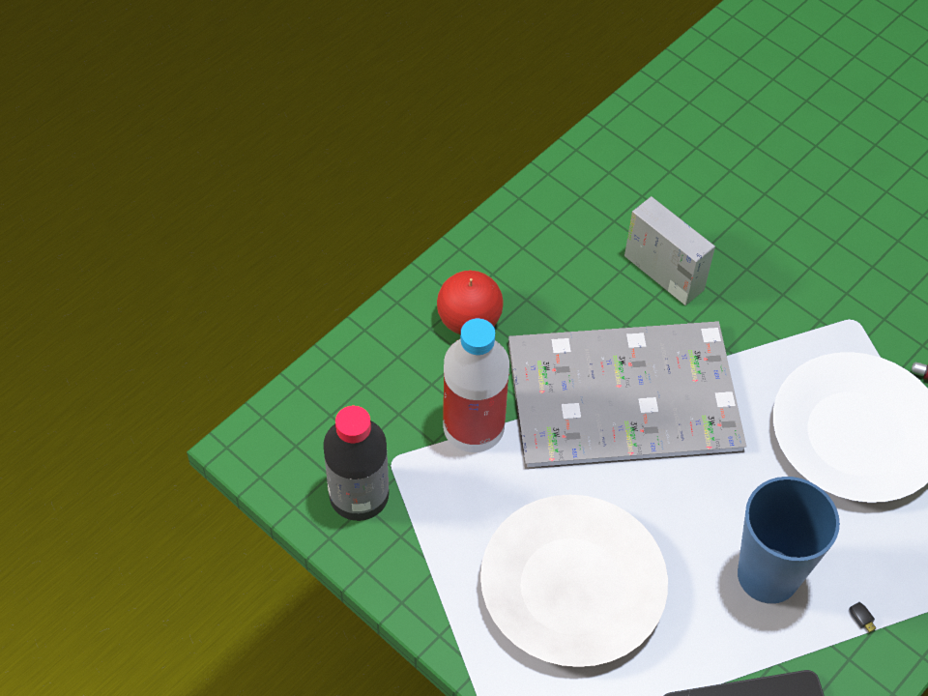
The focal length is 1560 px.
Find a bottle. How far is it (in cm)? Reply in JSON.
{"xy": [356, 465], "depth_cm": 136.4}
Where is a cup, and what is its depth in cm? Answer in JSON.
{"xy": [786, 531], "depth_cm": 140.4}
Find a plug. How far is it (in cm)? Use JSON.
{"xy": [862, 616], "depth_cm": 139.2}
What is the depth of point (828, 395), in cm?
152.3
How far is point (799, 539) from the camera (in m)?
1.398
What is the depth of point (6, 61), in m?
2.888
